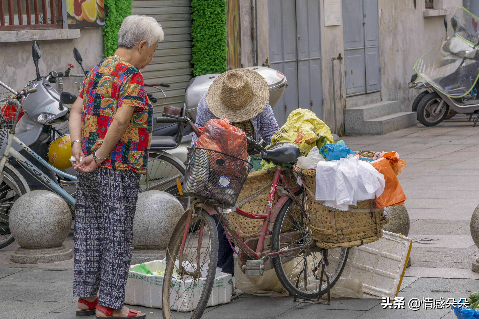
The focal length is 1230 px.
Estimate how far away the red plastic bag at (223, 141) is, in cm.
696.9
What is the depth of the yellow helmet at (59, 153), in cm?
1148.4
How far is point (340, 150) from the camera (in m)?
7.395
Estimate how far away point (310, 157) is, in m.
7.363
